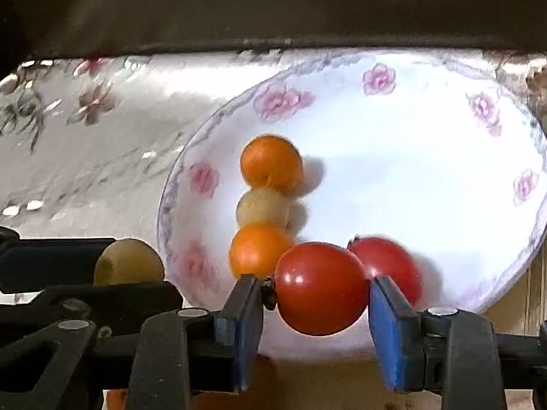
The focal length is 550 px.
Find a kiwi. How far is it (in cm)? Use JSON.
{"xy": [126, 260], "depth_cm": 17.5}
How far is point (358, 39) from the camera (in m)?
0.34
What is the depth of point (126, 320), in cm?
15.4
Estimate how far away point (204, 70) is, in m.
0.37
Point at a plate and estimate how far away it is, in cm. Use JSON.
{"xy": [421, 153], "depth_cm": 28.0}
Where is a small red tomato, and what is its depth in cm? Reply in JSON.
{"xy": [323, 289], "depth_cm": 13.9}
